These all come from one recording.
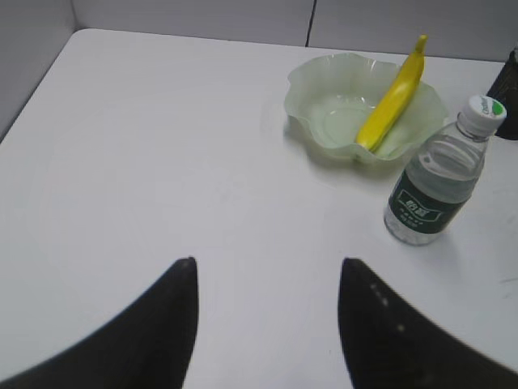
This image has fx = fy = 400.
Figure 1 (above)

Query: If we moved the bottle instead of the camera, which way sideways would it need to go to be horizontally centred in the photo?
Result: left
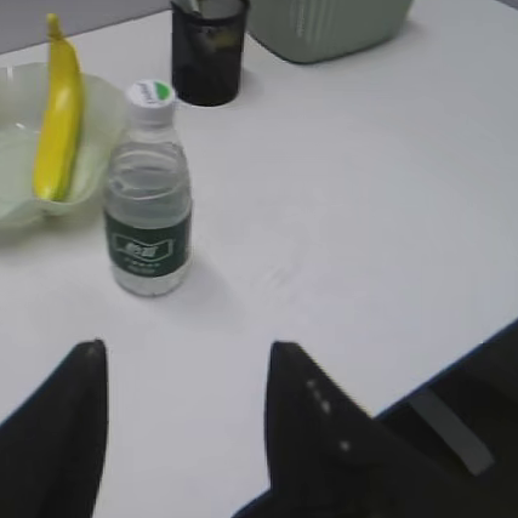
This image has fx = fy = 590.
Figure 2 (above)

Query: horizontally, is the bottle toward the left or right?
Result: left
